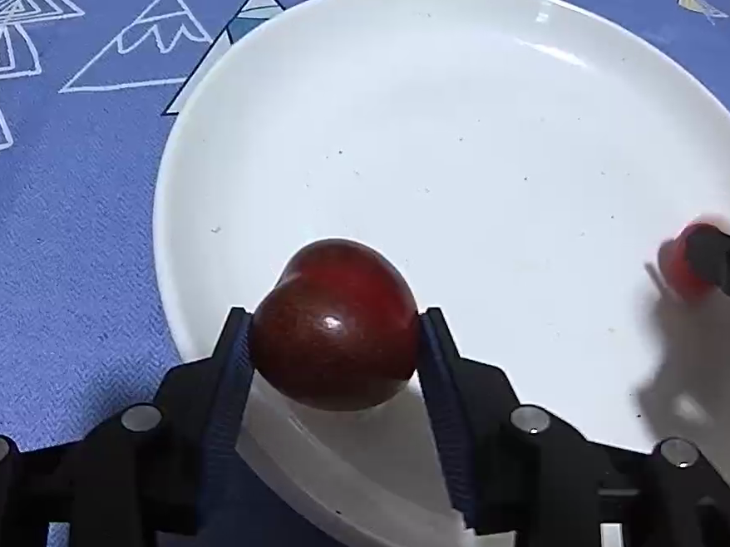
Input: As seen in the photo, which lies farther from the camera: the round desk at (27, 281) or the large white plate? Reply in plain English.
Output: I think the large white plate.
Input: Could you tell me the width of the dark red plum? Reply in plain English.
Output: Around 3.7 centimetres across.
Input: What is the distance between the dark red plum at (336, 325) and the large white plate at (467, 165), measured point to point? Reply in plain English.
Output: About 11.6 centimetres, straight-line.
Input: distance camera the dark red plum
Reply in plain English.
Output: The dark red plum sits about 10.4 centimetres away.
